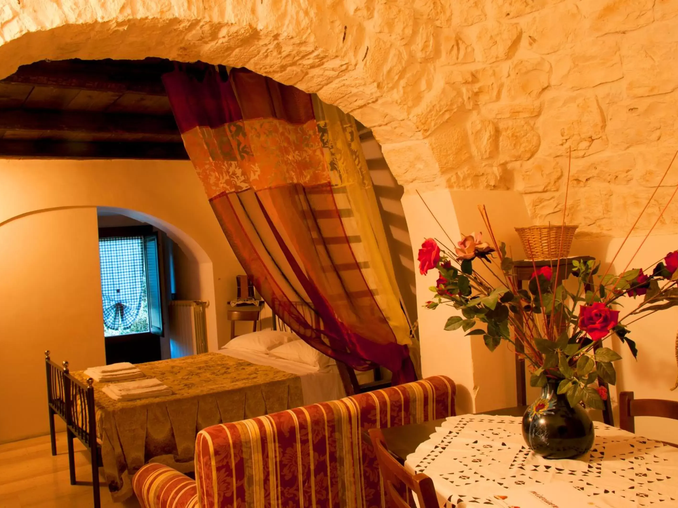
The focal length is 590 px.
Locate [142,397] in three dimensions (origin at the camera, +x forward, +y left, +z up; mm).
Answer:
(3614, 1207, -879)

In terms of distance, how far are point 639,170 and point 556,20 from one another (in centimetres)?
66

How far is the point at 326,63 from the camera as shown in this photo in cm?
212

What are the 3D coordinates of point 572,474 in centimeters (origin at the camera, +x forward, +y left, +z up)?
(149, -60, -56)

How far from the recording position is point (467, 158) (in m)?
2.37

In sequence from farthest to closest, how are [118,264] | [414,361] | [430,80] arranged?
[118,264] → [414,361] → [430,80]

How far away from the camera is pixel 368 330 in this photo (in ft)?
8.99

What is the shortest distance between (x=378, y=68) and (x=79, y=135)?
11.7 ft

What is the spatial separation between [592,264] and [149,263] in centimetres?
732

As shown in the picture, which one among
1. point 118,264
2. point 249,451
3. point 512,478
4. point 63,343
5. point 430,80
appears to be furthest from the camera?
point 118,264

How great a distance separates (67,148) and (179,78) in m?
3.02

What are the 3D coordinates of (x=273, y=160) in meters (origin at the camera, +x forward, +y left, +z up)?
(2.61, 0.29, 0.42)

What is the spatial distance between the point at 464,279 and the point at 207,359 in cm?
366

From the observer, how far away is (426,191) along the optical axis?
2435 millimetres

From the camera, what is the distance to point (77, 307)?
5385 millimetres

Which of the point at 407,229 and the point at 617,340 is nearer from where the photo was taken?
the point at 617,340

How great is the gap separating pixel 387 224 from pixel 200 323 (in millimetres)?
3284

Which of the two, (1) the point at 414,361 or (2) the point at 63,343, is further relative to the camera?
(2) the point at 63,343

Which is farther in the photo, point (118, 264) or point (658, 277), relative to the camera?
point (118, 264)

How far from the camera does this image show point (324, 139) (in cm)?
283

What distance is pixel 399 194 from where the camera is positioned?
3.60 metres

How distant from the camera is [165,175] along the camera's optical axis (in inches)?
226

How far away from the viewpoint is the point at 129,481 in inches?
135
